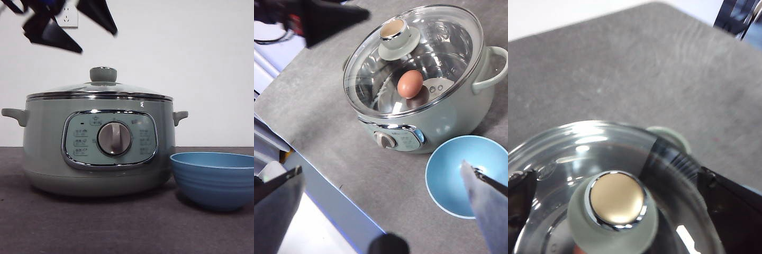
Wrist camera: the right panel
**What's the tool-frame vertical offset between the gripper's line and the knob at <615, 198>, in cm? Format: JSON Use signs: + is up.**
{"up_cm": -3.8}

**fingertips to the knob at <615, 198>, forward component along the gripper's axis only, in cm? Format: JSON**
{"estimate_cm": 3.0}

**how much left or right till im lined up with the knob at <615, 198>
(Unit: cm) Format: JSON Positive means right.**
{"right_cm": -0.2}

